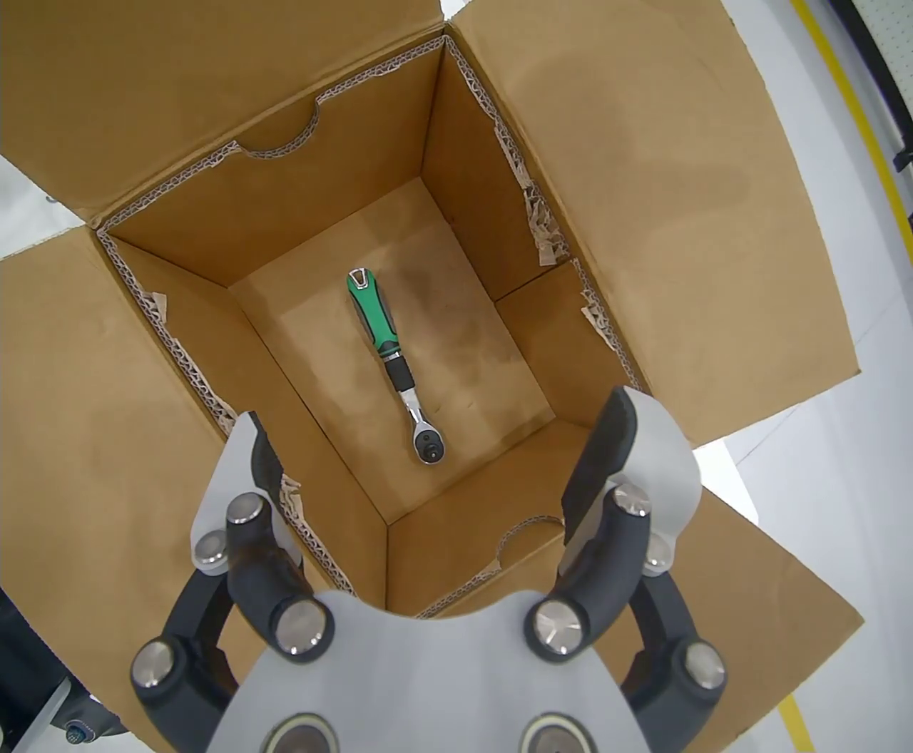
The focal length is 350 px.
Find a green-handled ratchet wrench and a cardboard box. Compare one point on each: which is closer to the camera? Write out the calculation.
Green-handled ratchet wrench: pixel (372, 309), depth ≈ 32.9 cm
Cardboard box: pixel (236, 152), depth ≈ 19.0 cm
Compare the depths: 19.0 < 32.9
Closer: cardboard box
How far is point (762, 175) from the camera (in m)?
0.171
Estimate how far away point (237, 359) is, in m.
0.258
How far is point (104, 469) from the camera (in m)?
0.169
